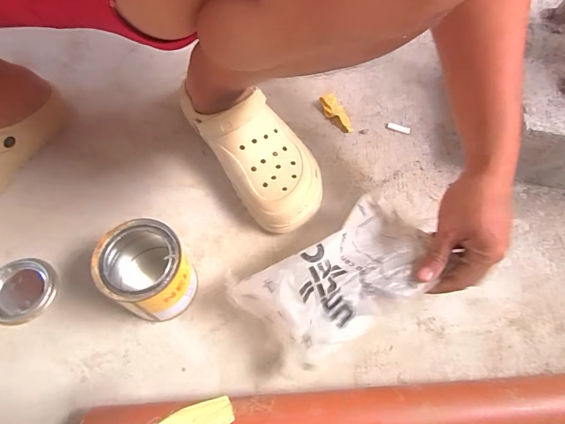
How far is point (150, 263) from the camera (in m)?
0.356
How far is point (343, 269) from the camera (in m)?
0.351
